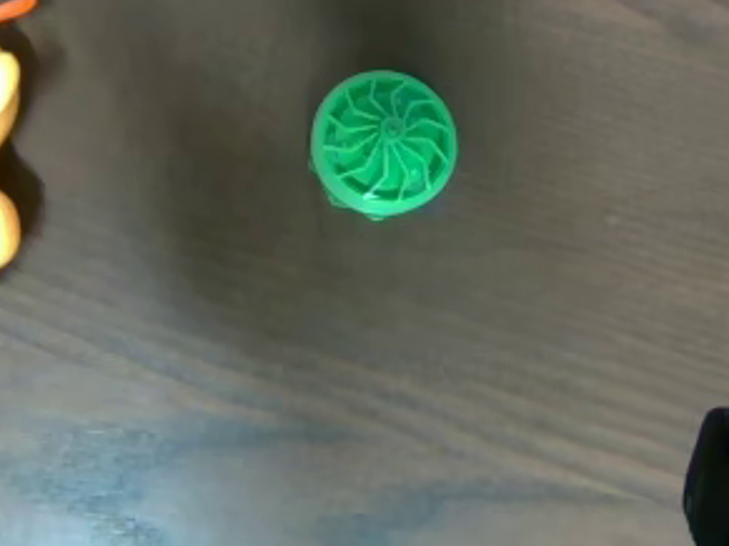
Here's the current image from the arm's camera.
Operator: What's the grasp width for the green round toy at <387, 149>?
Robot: 5.1 cm.
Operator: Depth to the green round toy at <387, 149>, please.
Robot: 28.2 cm.
